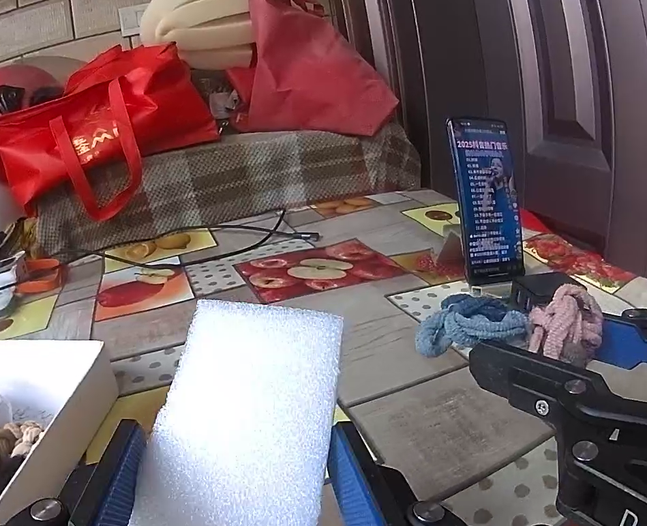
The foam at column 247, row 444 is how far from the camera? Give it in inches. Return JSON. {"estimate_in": 4.0}
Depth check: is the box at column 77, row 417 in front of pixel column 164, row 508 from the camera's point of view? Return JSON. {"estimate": false}
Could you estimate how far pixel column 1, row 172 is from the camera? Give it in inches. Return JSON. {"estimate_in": 24.0}
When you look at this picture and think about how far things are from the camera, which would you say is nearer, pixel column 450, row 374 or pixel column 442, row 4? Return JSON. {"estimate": "pixel column 450, row 374"}
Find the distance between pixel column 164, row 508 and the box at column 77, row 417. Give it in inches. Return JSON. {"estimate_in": 5.7}
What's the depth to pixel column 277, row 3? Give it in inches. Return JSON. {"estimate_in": 26.2}
